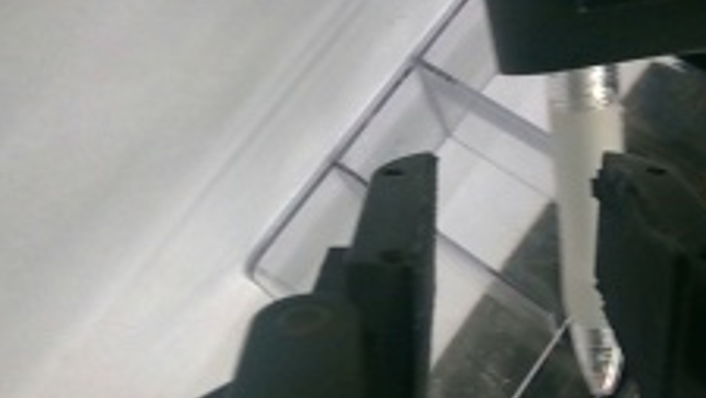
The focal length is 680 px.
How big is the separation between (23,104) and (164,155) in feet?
0.119

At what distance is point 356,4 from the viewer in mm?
178

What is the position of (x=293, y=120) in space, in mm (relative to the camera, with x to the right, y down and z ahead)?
(-15, -21, 186)

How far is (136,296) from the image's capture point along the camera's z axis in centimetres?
18.1

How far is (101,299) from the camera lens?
0.564ft

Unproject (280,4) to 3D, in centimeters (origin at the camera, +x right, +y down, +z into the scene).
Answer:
(-1.6, -4.5, 15.9)

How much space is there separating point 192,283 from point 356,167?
0.056m

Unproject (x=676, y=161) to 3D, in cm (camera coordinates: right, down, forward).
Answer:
(8.7, -1.0, 17.4)

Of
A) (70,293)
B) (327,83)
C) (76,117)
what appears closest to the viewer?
(76,117)

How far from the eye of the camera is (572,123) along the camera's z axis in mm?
102

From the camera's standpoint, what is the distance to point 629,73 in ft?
0.616

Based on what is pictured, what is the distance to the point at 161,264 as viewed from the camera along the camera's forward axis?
0.596 feet

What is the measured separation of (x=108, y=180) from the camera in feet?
0.499

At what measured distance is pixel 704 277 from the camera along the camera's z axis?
2.36 inches

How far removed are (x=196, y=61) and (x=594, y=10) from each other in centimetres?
9.2

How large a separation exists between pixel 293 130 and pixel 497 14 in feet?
0.337

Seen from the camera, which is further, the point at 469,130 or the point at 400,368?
the point at 469,130

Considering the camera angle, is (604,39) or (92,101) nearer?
(604,39)

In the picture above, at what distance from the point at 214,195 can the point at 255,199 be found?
16 mm

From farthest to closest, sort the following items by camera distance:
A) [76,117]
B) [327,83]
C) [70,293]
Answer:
1. [327,83]
2. [70,293]
3. [76,117]

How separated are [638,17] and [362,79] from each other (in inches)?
4.84

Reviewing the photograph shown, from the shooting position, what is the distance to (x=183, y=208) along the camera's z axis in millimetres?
175
